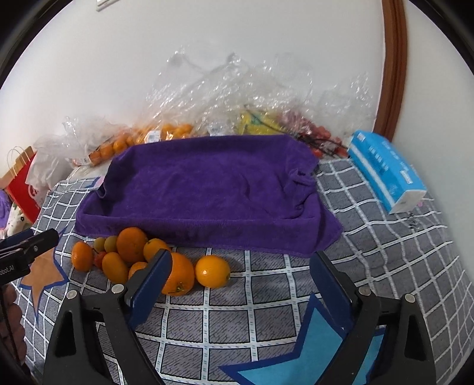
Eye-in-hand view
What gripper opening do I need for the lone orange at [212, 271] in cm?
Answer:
3.4
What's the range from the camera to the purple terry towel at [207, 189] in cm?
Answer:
26.9
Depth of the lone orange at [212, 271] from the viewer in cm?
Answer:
15.8
